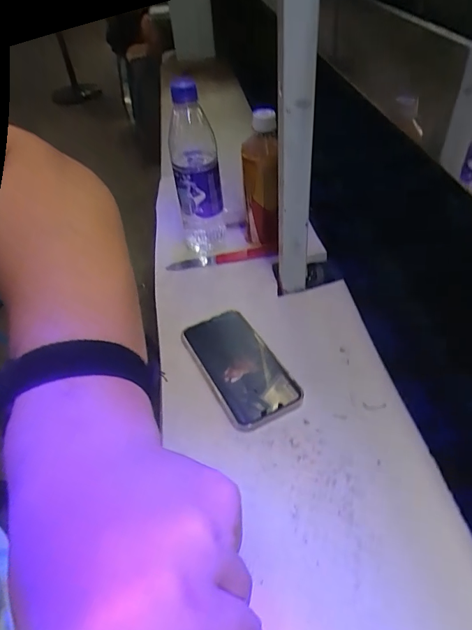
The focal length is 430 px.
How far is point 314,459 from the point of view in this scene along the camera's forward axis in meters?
0.41

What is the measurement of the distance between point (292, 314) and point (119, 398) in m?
0.38

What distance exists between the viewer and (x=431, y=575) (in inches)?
13.24

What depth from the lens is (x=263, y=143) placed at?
23.39 inches

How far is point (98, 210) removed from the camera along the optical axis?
1.023 feet

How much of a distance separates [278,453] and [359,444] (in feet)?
0.26

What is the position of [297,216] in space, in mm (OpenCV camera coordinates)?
(72, -116, 512)

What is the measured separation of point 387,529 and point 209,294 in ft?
1.15

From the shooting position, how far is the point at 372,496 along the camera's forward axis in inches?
15.12

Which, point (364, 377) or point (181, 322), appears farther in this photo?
point (181, 322)

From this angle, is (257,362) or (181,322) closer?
(257,362)

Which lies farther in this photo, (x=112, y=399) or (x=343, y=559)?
(x=343, y=559)

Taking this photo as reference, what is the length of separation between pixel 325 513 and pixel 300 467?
0.05m

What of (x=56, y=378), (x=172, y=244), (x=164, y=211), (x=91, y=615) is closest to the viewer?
(x=91, y=615)

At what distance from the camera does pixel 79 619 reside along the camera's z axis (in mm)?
127

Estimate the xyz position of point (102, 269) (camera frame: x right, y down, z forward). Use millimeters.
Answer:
(-84, -29, 273)

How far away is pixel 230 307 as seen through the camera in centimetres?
57.2

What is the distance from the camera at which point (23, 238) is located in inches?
10.71

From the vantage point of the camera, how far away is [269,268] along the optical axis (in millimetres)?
627

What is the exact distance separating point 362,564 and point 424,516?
68 millimetres

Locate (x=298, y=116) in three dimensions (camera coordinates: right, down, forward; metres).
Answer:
(0.061, -0.194, 0.425)

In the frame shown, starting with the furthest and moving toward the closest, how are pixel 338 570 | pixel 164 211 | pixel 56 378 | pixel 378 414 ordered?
pixel 164 211 > pixel 378 414 > pixel 338 570 > pixel 56 378

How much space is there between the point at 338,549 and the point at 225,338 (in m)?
0.25
